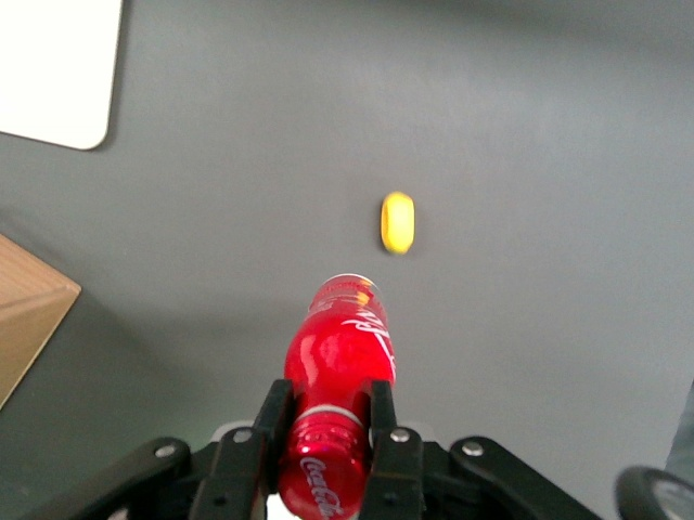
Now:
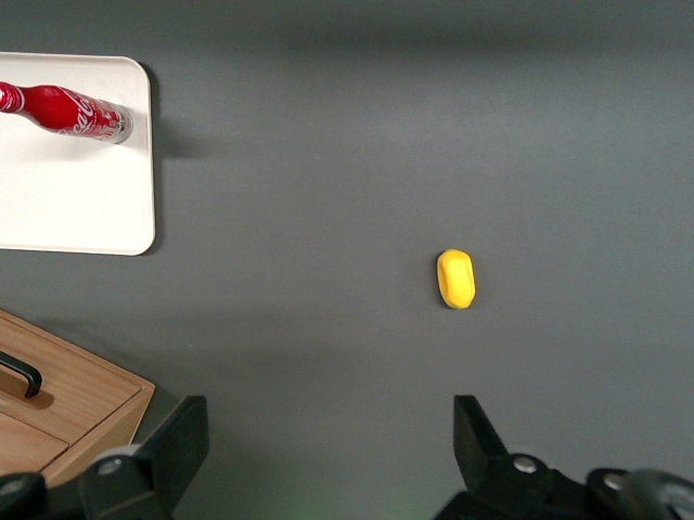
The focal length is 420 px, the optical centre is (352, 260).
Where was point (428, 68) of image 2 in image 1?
[402, 18]
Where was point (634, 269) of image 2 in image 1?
[560, 243]
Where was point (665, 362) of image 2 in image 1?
[574, 334]
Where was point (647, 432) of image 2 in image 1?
[549, 398]
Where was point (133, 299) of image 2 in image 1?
[73, 195]
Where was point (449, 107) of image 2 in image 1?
[416, 59]
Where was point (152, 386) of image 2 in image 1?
[78, 287]
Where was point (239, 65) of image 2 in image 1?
out of view
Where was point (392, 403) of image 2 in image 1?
hidden
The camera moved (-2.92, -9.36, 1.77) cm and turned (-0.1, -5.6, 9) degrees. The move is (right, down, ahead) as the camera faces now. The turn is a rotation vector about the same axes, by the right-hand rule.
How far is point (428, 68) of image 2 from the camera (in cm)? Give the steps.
Match in image 1: (402, 18)
Lens distortion: small
With the camera's turn undone = (402, 18) rotated by (0.1, 5.6, -9) degrees = (405, 6)
Shift in y = 6 - 68 = -62 px
Pixels from centre = 6 - 260 = -254 px
Depth = (focal length · move down - pixels from centre · move ahead) / shift = (420 · (-9.36) - (-254) · 1.77) / (-62) = (-3931.2 - (-449.58)) / (-62) = -3481.62 / (-62) = 56.2 cm
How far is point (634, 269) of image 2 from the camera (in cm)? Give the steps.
Match in image 1: (560, 243)
Lens distortion: small
With the camera's turn undone = (560, 243) rotated by (0.1, 5.6, -9) degrees = (608, 204)
Shift in y = 204 - 269 = -65 px
Pixels from centre = 204 - 260 = -56 px
Depth = (focal length · move down - pixels from centre · move ahead) / shift = (420 · (-9.36) - (-56) · 1.77) / (-65) = (-3931.2 - (-99.12)) / (-65) = -3832.08 / (-65) = 59.0 cm
